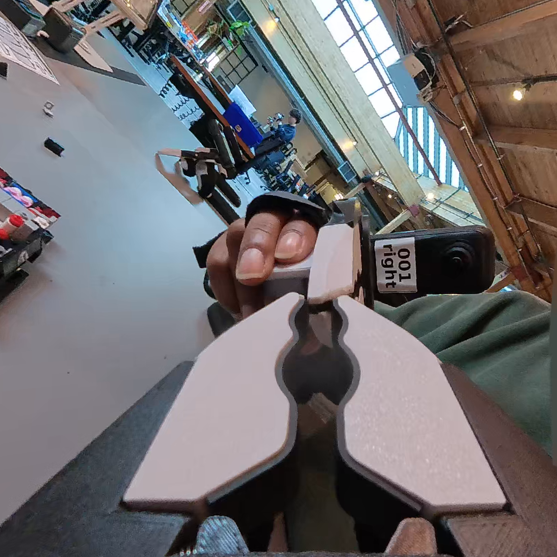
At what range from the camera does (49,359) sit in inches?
9.31

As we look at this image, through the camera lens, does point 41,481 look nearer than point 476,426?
No

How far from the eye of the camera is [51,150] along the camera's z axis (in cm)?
43.6

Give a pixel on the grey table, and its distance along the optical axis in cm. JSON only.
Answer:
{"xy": [77, 364], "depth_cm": 24.9}

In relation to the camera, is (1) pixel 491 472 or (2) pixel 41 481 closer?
(1) pixel 491 472

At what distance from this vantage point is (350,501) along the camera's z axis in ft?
0.218

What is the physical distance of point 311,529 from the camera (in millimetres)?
259

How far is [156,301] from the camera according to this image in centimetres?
38.6

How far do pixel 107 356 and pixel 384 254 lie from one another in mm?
209

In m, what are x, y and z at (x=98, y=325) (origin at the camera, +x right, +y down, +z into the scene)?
(-0.130, 0.037, 0.292)

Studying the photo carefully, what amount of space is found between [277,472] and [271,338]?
4.1cm

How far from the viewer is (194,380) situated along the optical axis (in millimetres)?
88

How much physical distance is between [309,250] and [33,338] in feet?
0.571

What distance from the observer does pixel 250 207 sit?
0.689 ft

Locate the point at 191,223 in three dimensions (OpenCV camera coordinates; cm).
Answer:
(-13.7, -8.5, 65.3)

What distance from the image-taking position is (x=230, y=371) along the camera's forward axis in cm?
9.0

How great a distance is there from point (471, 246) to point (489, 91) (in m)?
5.412
